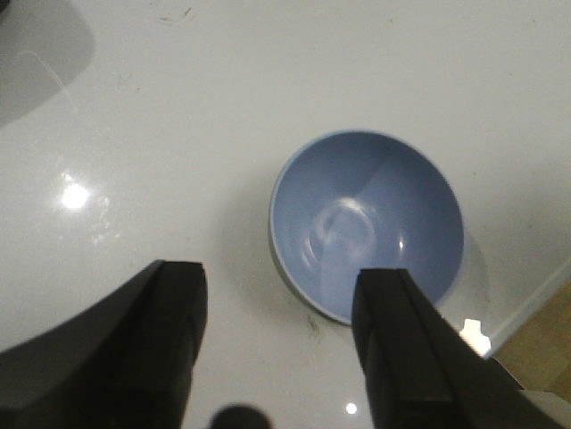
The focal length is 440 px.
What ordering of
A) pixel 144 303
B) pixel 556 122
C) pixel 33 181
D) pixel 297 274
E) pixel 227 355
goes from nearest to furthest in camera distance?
pixel 144 303 → pixel 297 274 → pixel 227 355 → pixel 33 181 → pixel 556 122

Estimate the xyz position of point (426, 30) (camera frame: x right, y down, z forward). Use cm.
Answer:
(13.2, -15.5, 41.8)

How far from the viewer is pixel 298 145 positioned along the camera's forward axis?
378 millimetres

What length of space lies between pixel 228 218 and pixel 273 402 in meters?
0.140

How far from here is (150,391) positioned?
0.248 ft

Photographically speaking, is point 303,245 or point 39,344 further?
point 303,245

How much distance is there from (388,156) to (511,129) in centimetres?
14.3

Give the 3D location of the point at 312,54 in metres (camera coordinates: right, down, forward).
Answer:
(0.025, -0.129, 0.407)

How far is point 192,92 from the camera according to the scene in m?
0.392

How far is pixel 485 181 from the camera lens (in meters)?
0.372

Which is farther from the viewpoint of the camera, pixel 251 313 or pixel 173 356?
pixel 251 313

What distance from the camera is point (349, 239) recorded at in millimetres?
336

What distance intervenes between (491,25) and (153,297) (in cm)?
43.4

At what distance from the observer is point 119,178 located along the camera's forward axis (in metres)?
0.365

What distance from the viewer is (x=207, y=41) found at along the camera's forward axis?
40.9 cm

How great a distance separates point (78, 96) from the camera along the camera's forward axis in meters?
0.387

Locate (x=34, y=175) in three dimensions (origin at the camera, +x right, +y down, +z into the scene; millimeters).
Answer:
(-207, -16, 363)

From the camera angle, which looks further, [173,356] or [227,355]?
[227,355]

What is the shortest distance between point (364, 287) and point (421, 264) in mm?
225

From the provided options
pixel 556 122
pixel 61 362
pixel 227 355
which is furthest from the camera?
pixel 556 122

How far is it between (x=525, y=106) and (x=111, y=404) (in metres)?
0.417

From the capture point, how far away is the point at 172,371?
0.080m

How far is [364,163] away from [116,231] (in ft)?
0.665
